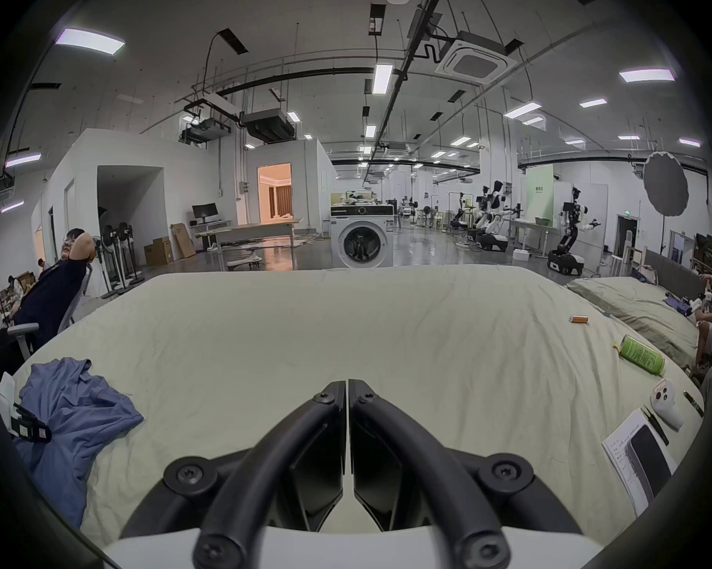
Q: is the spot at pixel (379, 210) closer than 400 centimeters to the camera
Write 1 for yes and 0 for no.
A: 1
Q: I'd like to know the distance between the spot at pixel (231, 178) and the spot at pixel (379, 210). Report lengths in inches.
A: Estimated: 223.2 inches.
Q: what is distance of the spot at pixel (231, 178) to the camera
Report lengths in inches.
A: The spot at pixel (231, 178) sits about 209.8 inches away.
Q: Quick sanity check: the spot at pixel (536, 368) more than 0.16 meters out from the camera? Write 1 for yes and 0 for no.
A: 1
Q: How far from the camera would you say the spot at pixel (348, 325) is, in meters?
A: Looks like 0.491 meters.
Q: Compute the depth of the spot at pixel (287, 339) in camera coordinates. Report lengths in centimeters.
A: Its depth is about 43.9 centimeters.
